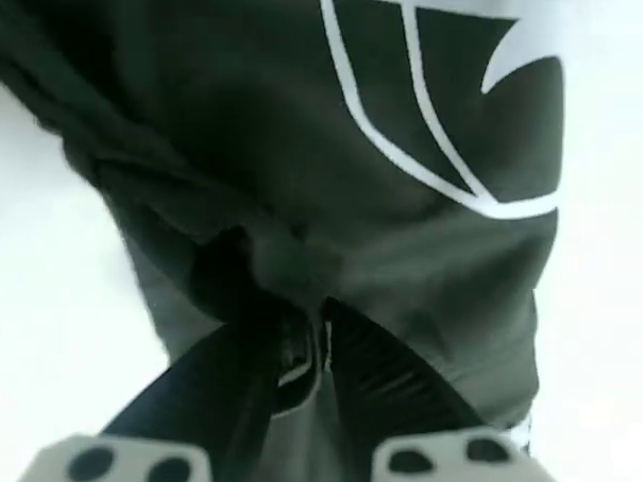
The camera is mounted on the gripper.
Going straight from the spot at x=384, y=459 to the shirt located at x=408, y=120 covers 84 millimeters.
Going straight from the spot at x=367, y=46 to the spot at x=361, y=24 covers 5 millimeters.
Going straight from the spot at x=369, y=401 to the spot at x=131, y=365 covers 113 millimeters.
